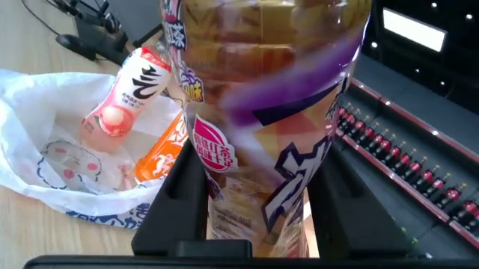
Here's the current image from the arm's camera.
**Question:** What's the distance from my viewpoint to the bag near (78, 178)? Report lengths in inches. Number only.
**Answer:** 12.1

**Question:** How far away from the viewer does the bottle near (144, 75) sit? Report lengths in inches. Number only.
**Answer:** 13.8

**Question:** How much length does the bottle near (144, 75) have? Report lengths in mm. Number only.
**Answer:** 189

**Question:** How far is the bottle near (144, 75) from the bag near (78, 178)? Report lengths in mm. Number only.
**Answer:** 162

